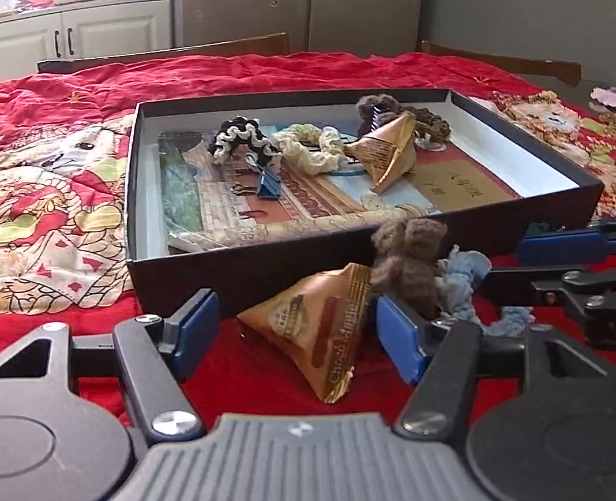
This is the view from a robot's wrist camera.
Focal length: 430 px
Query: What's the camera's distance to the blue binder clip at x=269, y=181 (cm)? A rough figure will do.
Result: roughly 29 centimetres
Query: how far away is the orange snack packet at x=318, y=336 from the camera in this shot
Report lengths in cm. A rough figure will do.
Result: roughly 17 centimetres
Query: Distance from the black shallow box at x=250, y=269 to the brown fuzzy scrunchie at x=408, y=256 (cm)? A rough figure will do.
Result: roughly 7 centimetres
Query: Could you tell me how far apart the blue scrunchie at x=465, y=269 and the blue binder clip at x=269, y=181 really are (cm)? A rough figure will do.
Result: roughly 14 centimetres
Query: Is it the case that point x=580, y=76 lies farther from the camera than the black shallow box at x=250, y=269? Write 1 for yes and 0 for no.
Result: 1
